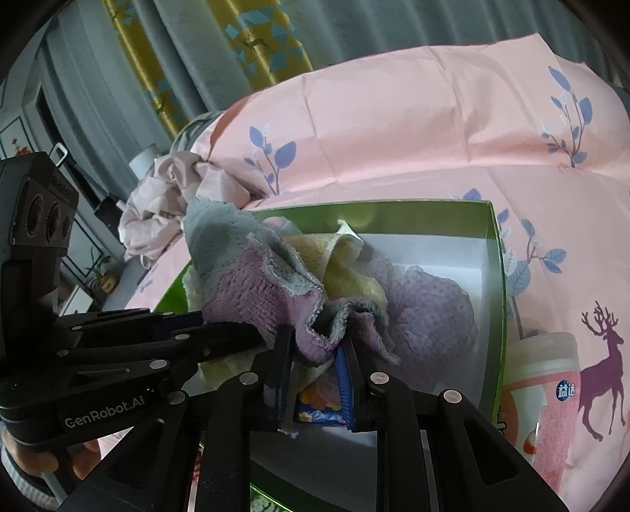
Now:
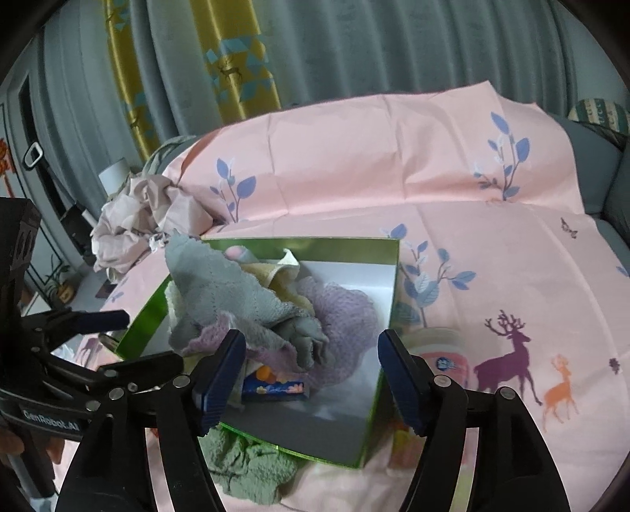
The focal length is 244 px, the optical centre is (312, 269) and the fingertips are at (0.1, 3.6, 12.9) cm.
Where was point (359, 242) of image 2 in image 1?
[438, 206]
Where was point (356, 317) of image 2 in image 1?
[445, 314]
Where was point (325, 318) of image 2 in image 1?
[401, 315]
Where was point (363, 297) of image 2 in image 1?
[455, 288]
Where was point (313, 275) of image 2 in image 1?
[382, 254]
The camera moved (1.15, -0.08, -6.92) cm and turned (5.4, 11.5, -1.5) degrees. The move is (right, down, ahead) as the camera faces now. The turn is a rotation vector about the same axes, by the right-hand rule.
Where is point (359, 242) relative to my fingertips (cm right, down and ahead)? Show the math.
In image 1: (438, 206)
Lens distortion: too large to triangulate
Depth by eye ≈ 24.2 cm
Right of the camera = (x - centre x) * depth / focal length = (359 - 312) * 24.2 / 244 = 4.7 cm
Down from the camera = (y - centre y) * depth / focal length = (242 - 269) * 24.2 / 244 = -2.7 cm
Offset = (right, down, depth) - fingertips = (4.7, -2.7, 24.2) - (0.1, 3.6, 12.9) = (4.6, -6.3, 11.3) cm
If I closed now, would that point be between the fingertips? no
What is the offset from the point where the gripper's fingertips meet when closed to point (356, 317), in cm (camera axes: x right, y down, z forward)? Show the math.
In image 1: (445, 314)
Lens distortion: too large to triangulate
Depth by eye ≈ 20.5 cm
Right of the camera = (x - centre x) * depth / focal length = (356 - 312) * 20.5 / 244 = 3.7 cm
Down from the camera = (y - centre y) * depth / focal length = (317 - 269) * 20.5 / 244 = 4.0 cm
Offset = (right, down, depth) - fingertips = (3.7, 4.0, 20.5) - (0.1, 3.6, 12.9) = (3.6, 0.4, 7.6) cm
If I closed now, would that point be between the fingertips? no
